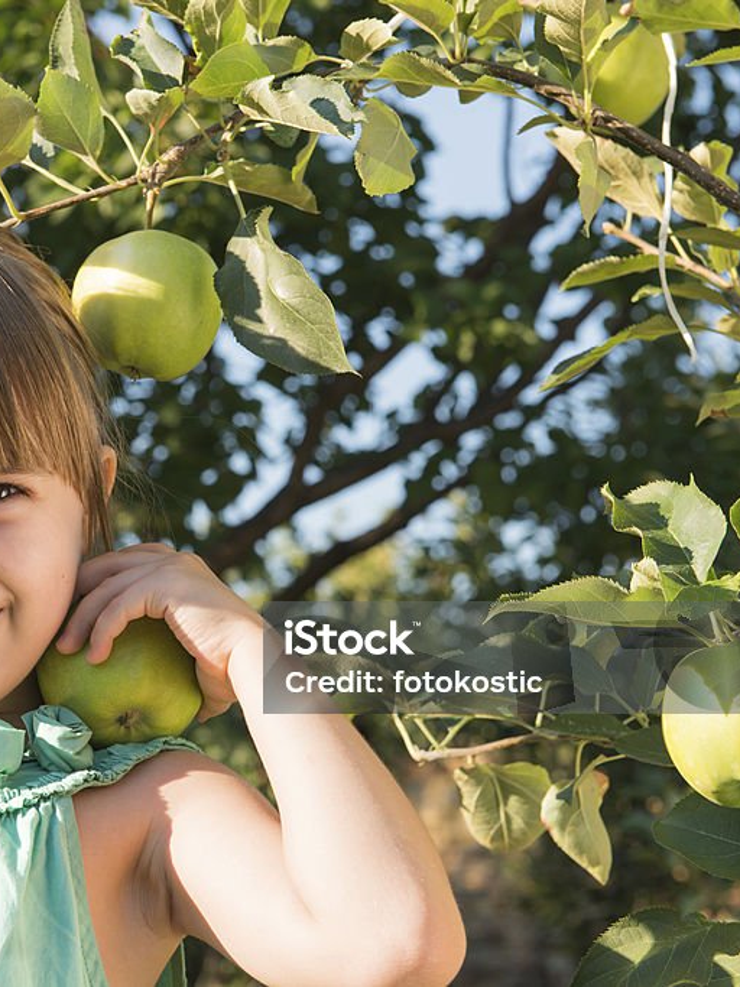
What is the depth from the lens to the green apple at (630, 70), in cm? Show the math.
Edges: (636, 26), (636, 126)
True size across the view ~ 4.3 cm
Size in pixels = 126 - 26 = 100 px
Focal length ~ 3530 px
Depth = focal length * true size / size in pixels = 3530 * 4.3 / 100 = 151.8 cm
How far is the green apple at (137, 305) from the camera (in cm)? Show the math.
Edges: (150, 229), (150, 379)
True size across the view ~ 6.2 cm
Size in pixels = 379 - 229 = 150 px
Depth = focal length * true size / size in pixels = 3530 * 6.2 / 150 = 145.9 cm
